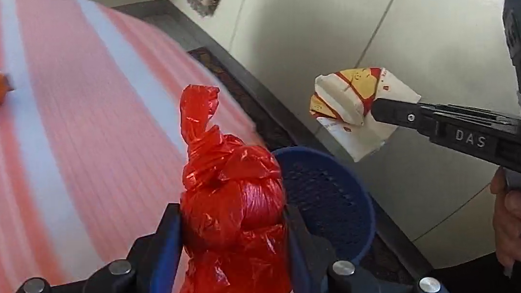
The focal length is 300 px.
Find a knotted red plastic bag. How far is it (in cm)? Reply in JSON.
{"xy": [231, 223], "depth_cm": 10.6}
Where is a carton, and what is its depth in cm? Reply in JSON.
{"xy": [357, 107], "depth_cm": 20.0}
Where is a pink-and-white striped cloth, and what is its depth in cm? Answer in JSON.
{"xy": [19, 185], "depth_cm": 18.0}
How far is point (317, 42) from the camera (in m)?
0.685
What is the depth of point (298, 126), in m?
0.842
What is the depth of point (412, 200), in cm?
59.1
